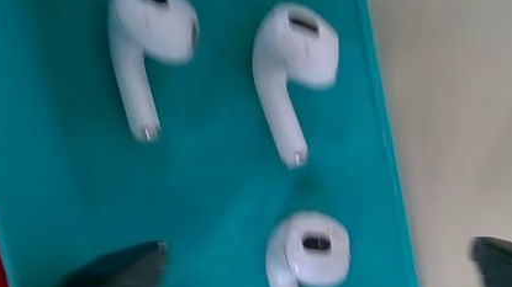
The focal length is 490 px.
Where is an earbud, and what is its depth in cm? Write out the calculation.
Pixel: (296, 46)
Opposite edges: (270, 130), (312, 11)
Span in pixels = sqrt((312 - 270)**2 + (130 - 11)**2) = 126 px
Physical span ~ 3.0 cm
Distance from the camera = focal length * physical span / span in pixels = 490 * 3.0 / 126 = 11.7 cm
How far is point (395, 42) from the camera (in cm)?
12.1
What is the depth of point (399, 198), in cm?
12.9
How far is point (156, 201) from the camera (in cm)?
12.0
